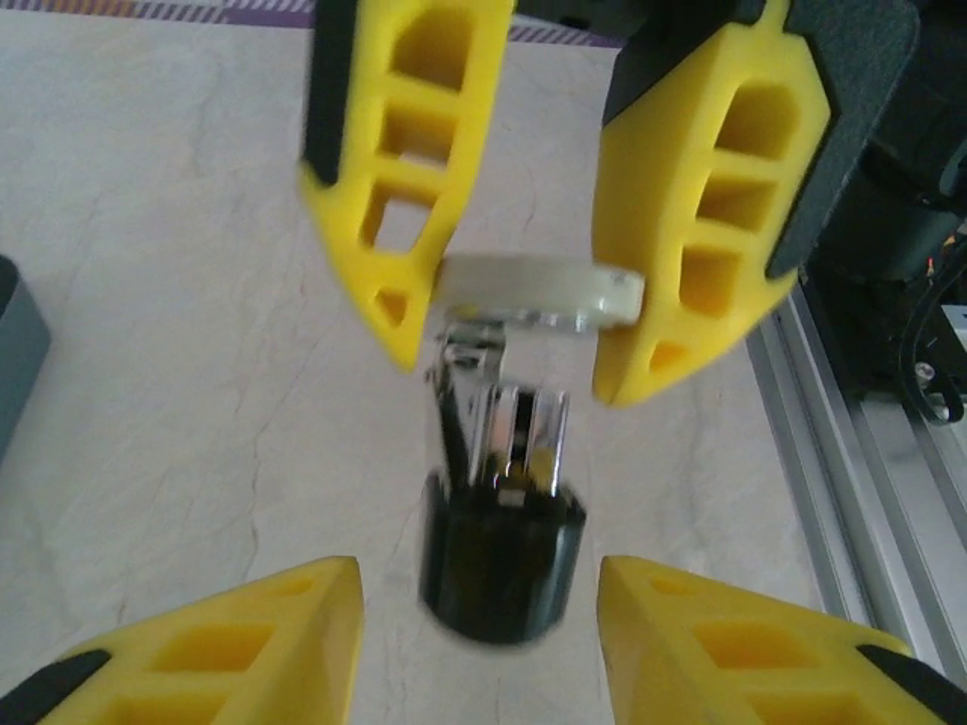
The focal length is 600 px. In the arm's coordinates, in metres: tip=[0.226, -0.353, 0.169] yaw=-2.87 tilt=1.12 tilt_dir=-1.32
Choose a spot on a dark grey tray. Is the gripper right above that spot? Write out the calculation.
Dark grey tray: at (24, 336)
Spot straight below the gripper: (479, 588)
Error right in the image ≈ -0.209 m
Error up in the image ≈ 0.154 m
Image right, in the arm's axes = (cos(yaw), sin(yaw)) = (cos(-2.87), sin(-2.87)) = (-0.963, -0.268)
Image up, in the arm's axes = (-sin(yaw), cos(yaw)) = (0.268, -0.963)
Move = error right × image right + error up × image up = -0.209 × (-0.963, -0.268) + 0.154 × (0.268, -0.963) = (0.243, -0.092) m
Target = tip + move = (0.226, -0.353) + (0.243, -0.092) = (0.469, -0.445) m
Distance to move = √(0.243² + (-0.092)²) = 0.260 m
Lined up (within 0.02 m)? 0.260 ≥ 0.02, so no
